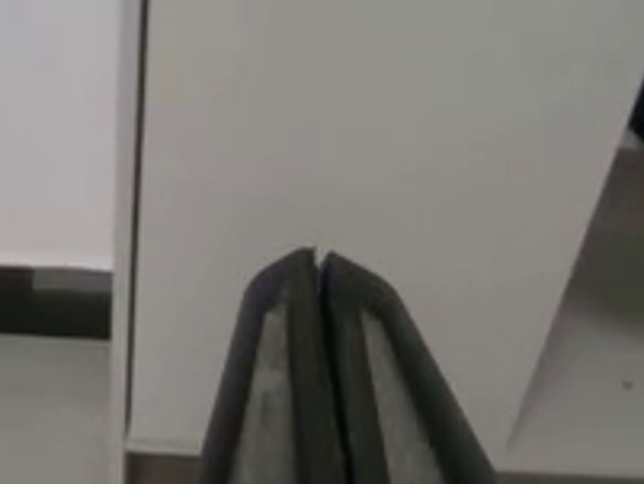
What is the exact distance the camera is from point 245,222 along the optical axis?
49.8 cm

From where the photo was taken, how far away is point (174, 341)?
534mm

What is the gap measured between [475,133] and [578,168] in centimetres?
5.7

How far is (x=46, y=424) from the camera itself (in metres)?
0.750

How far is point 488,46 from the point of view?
1.526 feet

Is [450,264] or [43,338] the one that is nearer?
[450,264]

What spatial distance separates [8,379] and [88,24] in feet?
0.893

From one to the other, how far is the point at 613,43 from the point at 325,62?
0.126 m

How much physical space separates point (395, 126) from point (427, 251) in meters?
0.074

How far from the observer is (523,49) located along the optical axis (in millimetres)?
469

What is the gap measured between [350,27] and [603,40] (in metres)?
0.111

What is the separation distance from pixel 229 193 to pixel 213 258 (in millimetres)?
37

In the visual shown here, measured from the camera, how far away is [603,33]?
1.541 ft

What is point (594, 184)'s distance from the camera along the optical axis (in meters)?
0.516

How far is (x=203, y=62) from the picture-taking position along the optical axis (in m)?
0.447

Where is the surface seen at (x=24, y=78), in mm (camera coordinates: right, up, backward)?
(-206, 112, -715)

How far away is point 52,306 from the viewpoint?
808 mm

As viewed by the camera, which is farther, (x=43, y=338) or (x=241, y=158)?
(x=43, y=338)

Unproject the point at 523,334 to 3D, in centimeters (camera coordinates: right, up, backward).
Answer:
(10.6, -5.0, -56.9)

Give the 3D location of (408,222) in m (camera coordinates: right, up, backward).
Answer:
(0.040, 0.009, -0.513)
